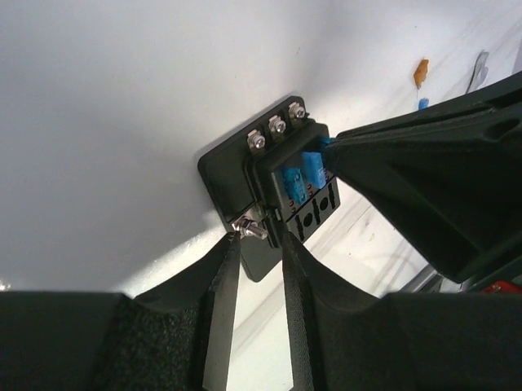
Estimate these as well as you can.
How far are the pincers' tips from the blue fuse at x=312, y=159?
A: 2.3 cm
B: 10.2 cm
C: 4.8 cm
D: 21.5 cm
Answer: C
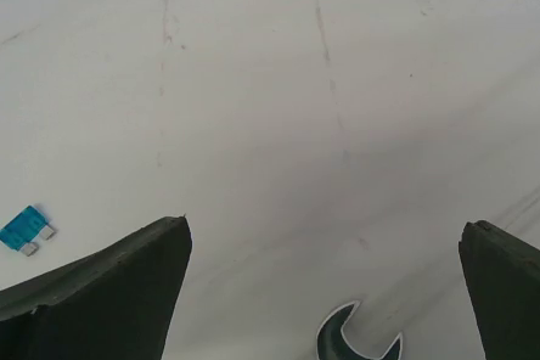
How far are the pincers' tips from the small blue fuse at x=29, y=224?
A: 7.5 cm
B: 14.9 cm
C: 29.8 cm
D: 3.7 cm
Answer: B
